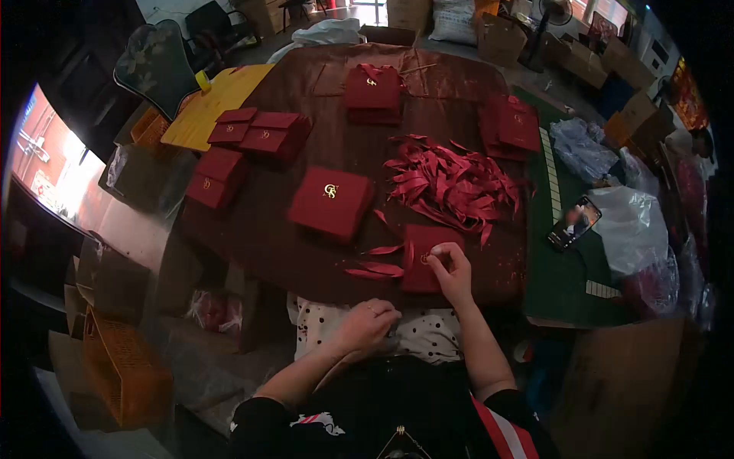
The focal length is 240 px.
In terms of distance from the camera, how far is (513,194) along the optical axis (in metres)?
0.517

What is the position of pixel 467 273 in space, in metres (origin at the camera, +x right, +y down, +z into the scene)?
(0.192, 0.083, 0.415)

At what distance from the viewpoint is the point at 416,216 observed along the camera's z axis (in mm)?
514

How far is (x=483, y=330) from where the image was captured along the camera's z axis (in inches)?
14.91

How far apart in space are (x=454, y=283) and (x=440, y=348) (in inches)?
7.57

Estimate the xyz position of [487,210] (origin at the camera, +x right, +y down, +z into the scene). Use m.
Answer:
(0.283, -0.047, 0.499)

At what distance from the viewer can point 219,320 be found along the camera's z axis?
2.300ft

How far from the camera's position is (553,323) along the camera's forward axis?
0.396 metres

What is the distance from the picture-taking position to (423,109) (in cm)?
65.2

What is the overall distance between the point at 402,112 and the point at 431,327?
2.014 ft

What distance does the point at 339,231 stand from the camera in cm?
48.4

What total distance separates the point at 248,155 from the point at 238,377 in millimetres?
995

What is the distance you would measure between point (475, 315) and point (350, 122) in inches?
23.18

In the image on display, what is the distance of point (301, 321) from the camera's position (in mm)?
552

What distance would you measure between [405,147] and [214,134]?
587mm

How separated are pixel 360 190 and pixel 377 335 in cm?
29.7

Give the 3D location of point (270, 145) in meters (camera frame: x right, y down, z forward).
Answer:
(-0.248, -0.219, 0.545)

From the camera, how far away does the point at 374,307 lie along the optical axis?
42.0 cm
